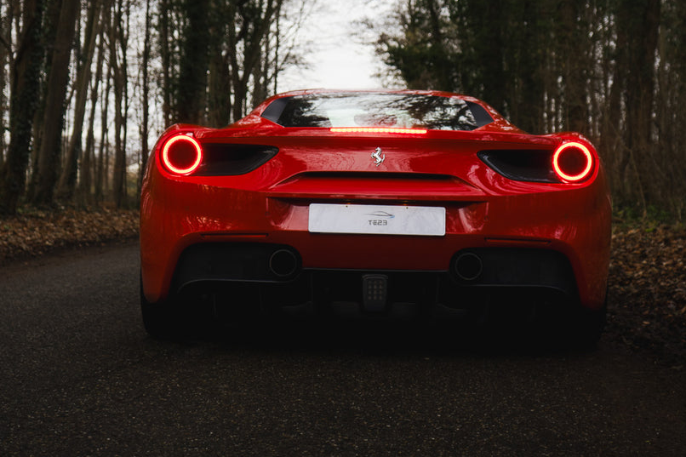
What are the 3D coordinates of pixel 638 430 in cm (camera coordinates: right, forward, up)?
(100, 285, -68)

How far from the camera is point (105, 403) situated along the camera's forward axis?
10.2 feet

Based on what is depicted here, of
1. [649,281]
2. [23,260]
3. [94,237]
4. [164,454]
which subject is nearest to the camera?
[164,454]

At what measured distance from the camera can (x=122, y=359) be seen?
382 cm

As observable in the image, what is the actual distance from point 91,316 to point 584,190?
302cm

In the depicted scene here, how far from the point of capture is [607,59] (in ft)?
50.5

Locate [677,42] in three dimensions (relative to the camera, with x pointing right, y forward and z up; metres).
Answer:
(7.74, 19.05, 4.32)

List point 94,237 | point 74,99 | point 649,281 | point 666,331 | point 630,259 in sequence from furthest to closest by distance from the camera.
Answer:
point 74,99 → point 94,237 → point 630,259 → point 649,281 → point 666,331

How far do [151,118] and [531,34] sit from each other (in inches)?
609

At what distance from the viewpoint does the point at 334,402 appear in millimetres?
3124

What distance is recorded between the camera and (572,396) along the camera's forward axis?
10.7 feet

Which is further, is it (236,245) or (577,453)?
(236,245)

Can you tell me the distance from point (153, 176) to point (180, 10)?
1576 centimetres

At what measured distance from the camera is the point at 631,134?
11511 mm

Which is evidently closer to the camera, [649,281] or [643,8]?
[649,281]

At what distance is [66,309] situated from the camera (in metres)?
5.41

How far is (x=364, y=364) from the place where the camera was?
371 centimetres

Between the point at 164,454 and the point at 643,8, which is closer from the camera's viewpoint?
the point at 164,454

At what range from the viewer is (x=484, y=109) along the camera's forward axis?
14.7 feet

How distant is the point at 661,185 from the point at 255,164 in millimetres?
8655

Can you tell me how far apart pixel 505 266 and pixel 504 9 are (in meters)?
17.1

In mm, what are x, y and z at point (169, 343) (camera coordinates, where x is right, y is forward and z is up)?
(-836, 4176, -553)

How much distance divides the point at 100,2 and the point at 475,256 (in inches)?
914
